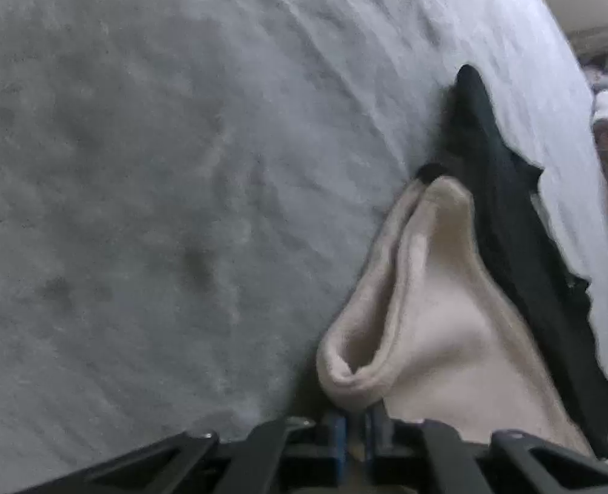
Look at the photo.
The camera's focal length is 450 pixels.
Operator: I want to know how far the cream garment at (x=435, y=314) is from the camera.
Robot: 20 cm.
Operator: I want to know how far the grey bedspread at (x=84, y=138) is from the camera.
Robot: 12 cm.
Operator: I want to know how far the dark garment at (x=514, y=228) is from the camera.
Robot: 30 cm.
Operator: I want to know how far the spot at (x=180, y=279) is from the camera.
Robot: 13 cm.
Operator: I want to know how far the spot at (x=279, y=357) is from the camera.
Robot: 15 cm.
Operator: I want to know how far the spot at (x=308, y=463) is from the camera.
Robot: 9 cm.
